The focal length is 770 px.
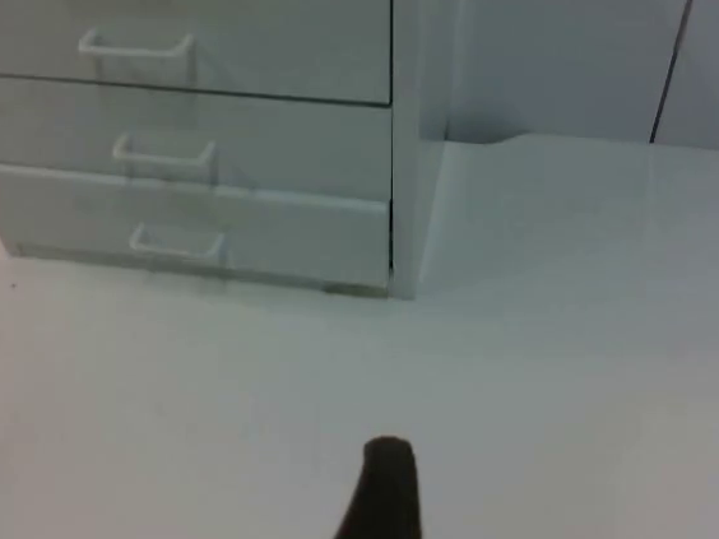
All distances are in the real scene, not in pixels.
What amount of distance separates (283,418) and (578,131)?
1.386 ft

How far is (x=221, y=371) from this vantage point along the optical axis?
559 millimetres

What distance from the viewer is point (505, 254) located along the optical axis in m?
0.641

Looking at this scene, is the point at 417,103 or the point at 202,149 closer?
the point at 417,103

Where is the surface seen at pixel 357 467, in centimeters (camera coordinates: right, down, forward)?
(-0.1, 12.7, 49.7)

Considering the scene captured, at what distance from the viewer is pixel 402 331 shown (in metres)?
0.582

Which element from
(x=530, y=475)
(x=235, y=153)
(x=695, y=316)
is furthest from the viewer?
(x=695, y=316)

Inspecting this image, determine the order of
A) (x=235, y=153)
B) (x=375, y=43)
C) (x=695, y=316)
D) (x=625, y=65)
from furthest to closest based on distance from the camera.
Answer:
(x=625, y=65), (x=695, y=316), (x=235, y=153), (x=375, y=43)

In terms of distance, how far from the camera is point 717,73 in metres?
0.695

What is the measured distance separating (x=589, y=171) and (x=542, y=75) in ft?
0.325

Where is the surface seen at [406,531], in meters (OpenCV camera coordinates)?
(0.005, 0.030, 0.089)

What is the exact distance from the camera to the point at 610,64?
0.709m

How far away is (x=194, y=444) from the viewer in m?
0.514

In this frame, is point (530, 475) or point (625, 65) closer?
point (530, 475)

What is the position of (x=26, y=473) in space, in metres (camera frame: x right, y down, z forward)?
(-0.216, 0.133, 0.501)

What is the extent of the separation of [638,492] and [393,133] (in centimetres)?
26.9

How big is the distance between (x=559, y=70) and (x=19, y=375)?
1.726 ft

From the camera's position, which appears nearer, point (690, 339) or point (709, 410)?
point (709, 410)

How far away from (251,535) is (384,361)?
0.518ft

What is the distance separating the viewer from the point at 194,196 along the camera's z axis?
56.9 cm

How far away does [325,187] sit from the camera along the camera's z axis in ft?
1.776

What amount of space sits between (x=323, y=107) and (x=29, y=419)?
11.54 inches

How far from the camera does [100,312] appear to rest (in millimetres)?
605
